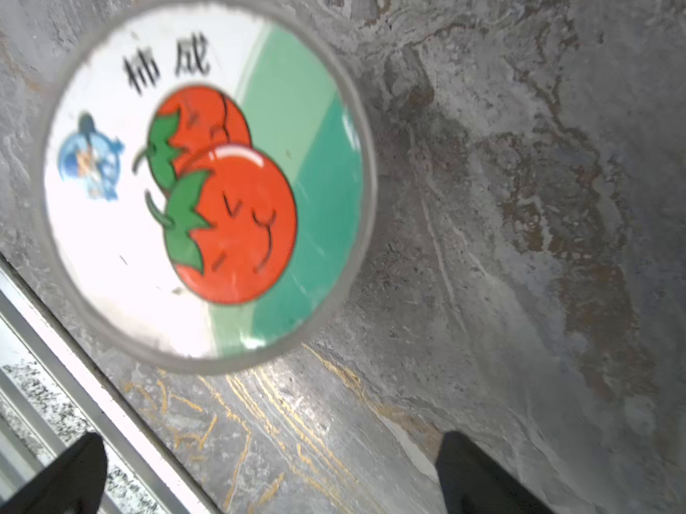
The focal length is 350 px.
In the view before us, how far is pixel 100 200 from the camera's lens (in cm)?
7.4

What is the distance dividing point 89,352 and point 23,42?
14.7cm

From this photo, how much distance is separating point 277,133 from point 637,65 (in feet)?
0.562

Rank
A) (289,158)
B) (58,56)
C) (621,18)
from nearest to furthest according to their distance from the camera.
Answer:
(289,158)
(58,56)
(621,18)

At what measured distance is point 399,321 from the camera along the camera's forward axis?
0.567ft

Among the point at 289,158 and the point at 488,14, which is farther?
the point at 488,14

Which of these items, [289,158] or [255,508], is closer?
[289,158]

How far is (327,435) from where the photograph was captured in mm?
173

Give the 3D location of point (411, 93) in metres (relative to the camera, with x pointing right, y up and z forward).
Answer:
(0.029, 0.069, 0.166)

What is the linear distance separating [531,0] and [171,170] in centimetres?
17.1

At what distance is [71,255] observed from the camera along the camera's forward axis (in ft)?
0.242

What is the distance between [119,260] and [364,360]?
0.404 ft

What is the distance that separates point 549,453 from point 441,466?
0.108 m

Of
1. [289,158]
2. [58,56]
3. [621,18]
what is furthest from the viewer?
[621,18]

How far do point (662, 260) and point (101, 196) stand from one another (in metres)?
0.221

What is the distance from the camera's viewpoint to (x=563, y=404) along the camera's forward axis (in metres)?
0.183

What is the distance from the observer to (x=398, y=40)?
0.535 ft

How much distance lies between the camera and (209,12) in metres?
0.077

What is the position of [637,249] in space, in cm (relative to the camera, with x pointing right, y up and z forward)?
(12.4, 0.3, 18.1)

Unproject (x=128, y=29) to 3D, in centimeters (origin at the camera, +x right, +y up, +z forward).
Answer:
(-5.0, 4.9, 7.3)

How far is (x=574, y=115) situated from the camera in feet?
0.569

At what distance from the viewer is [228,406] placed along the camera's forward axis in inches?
6.58
